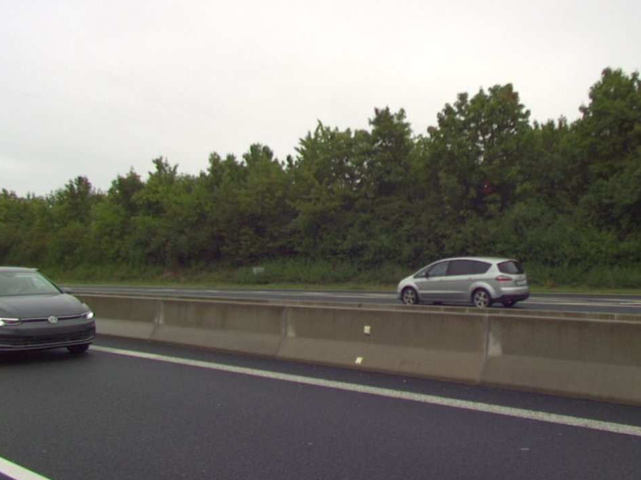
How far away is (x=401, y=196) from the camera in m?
45.9

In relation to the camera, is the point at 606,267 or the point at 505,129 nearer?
the point at 606,267

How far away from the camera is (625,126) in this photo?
3638 cm

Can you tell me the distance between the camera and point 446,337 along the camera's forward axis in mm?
8243

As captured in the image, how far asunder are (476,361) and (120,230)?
58960mm

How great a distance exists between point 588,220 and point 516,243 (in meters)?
4.08

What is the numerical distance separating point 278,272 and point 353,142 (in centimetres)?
1107

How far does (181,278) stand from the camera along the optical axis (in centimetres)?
5540

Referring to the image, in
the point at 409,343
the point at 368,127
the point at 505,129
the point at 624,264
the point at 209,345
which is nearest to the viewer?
the point at 409,343

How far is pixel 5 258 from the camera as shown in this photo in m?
77.5

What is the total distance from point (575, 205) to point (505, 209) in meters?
6.06

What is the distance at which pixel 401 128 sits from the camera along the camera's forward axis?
48605mm

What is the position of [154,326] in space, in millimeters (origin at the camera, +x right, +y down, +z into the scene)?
(-3075, 1583, 12839)

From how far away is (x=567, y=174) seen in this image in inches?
1617

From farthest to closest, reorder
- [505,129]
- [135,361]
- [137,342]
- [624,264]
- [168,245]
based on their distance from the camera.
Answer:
[168,245] > [505,129] > [624,264] > [137,342] > [135,361]

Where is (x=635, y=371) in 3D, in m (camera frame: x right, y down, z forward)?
(3.15, 1.28, 6.62)

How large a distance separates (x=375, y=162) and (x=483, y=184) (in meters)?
7.85

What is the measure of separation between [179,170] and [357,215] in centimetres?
2305

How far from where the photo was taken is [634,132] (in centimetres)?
3527

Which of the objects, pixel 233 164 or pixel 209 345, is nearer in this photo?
pixel 209 345

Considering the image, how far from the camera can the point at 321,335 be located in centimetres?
984

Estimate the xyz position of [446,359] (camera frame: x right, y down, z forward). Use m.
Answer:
(1.53, 1.42, 8.19)

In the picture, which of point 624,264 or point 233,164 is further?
point 233,164
